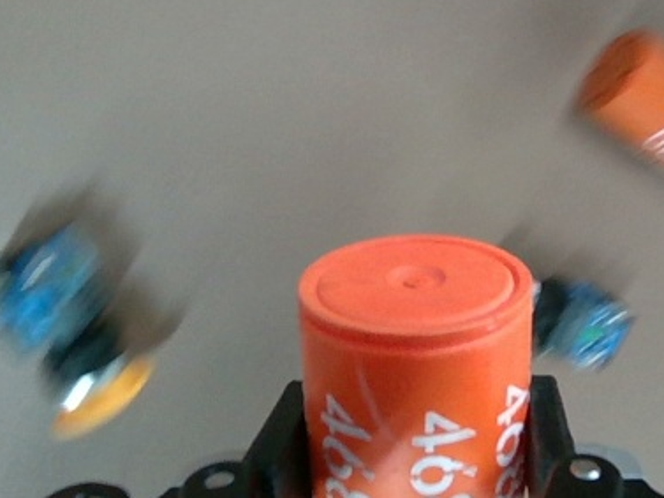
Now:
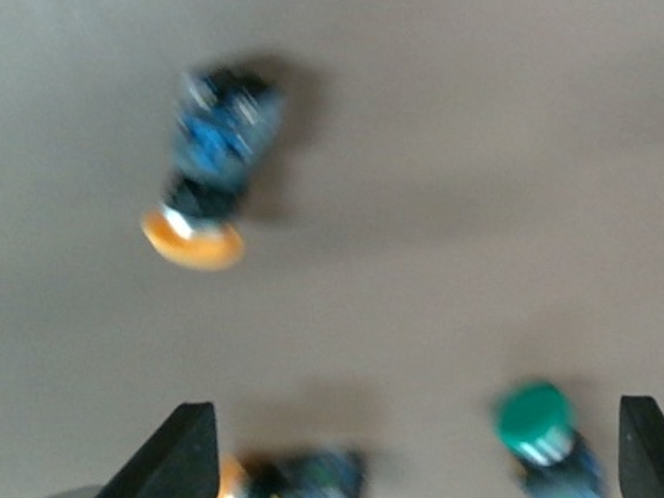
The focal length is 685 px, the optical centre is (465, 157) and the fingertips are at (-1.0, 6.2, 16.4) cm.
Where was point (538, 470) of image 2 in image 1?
[547, 331]
